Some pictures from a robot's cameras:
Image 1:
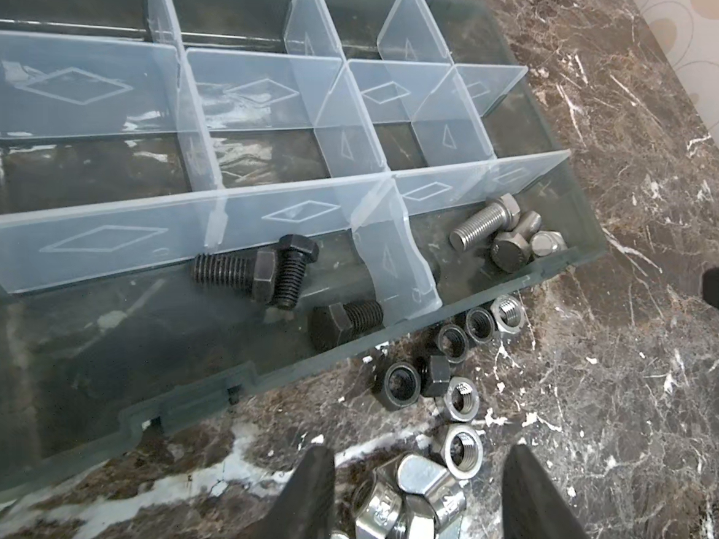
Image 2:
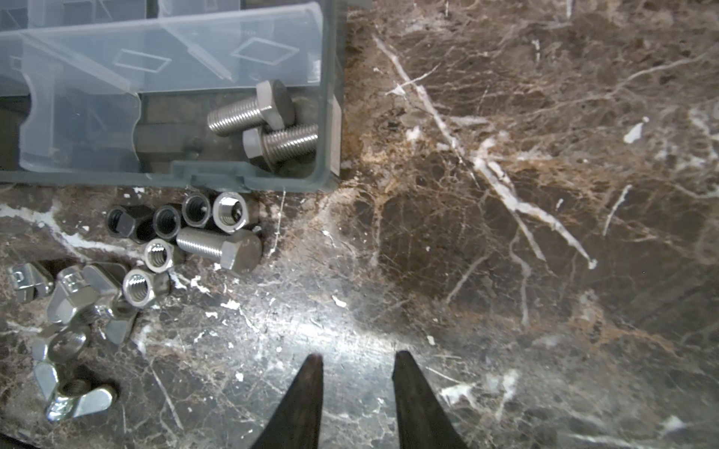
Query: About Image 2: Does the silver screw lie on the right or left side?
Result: Left
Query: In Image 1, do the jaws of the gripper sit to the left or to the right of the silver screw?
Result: Left
